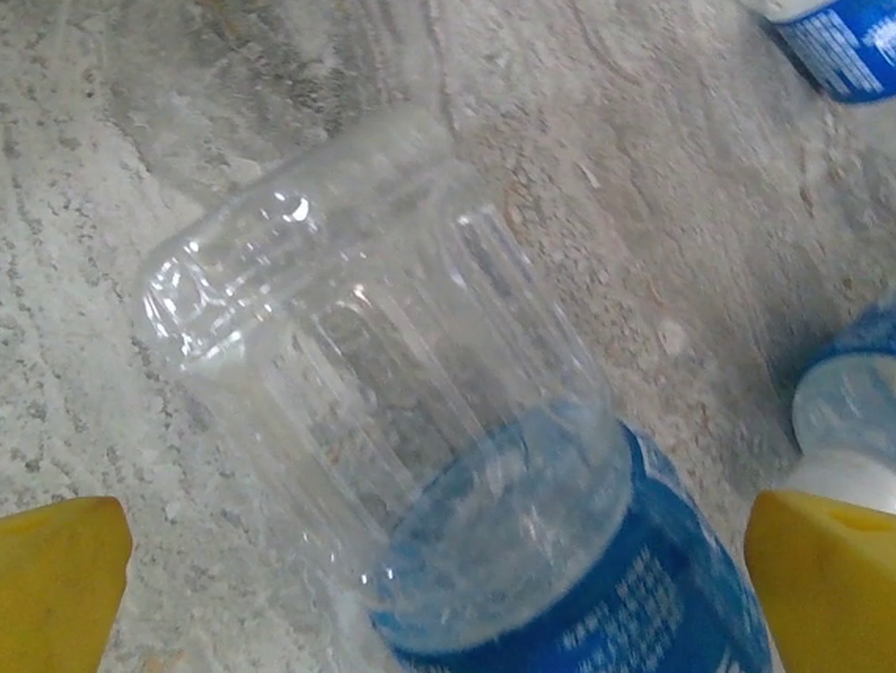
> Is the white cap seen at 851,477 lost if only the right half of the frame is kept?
No
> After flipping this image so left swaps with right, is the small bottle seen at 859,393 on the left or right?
Left
